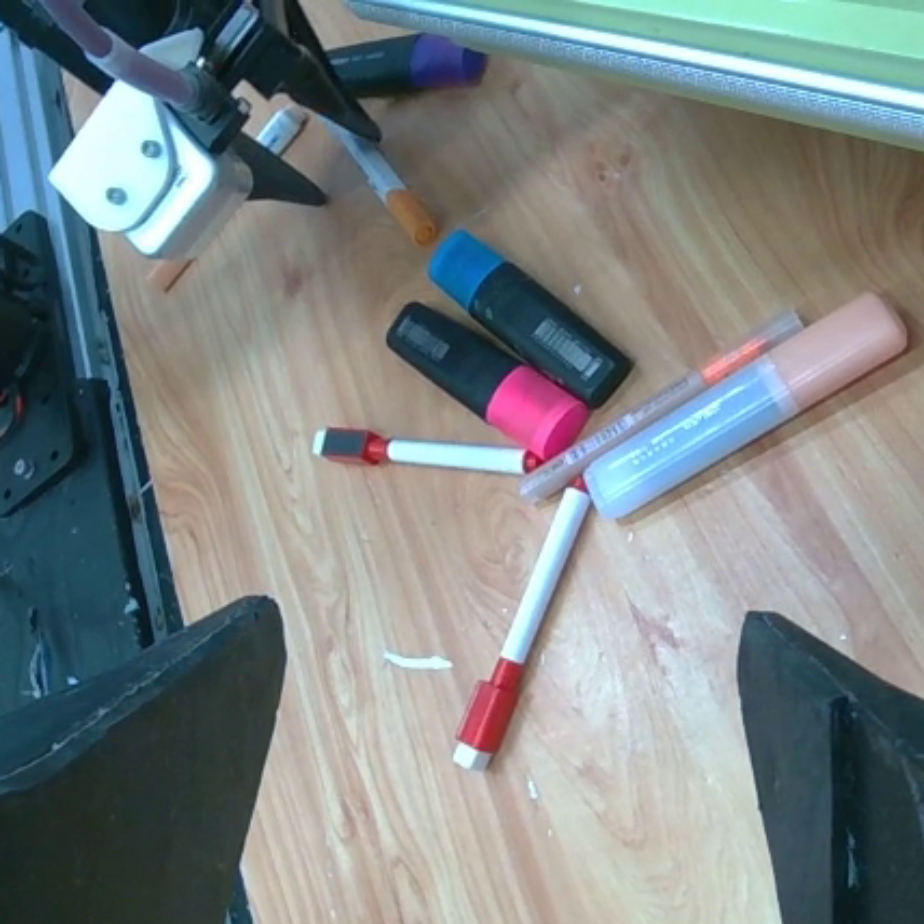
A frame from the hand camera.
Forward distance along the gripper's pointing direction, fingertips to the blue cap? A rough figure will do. 0.24m
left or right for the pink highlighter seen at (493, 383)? Left
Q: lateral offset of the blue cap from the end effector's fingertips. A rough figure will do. Left: 0.03m
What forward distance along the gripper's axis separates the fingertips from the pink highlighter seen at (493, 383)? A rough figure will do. 0.19m
